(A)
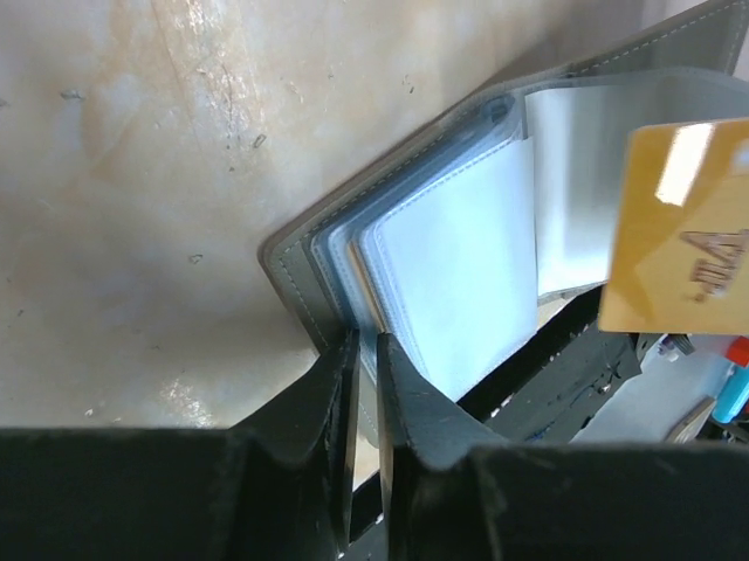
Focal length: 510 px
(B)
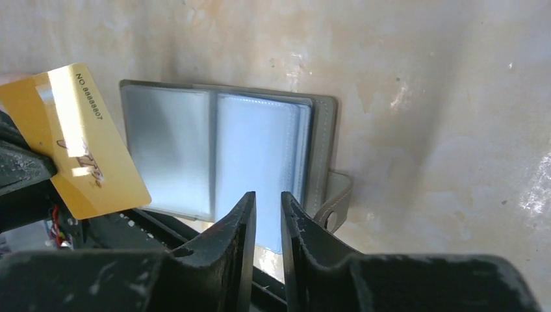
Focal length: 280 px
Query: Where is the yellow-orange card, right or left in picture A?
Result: Right.
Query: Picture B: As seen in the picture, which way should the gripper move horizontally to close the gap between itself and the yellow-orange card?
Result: Left.
